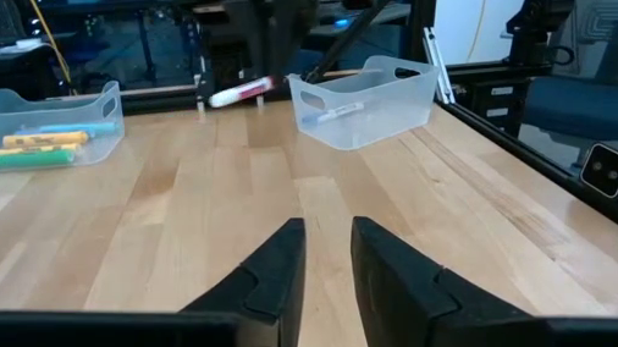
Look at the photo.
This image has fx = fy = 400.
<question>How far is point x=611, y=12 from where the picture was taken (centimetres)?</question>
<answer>172.7</answer>
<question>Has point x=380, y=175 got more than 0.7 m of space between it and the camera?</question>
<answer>no</answer>
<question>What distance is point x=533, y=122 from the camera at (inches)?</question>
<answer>62.3</answer>
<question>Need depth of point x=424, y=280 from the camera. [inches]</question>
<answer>2.7</answer>
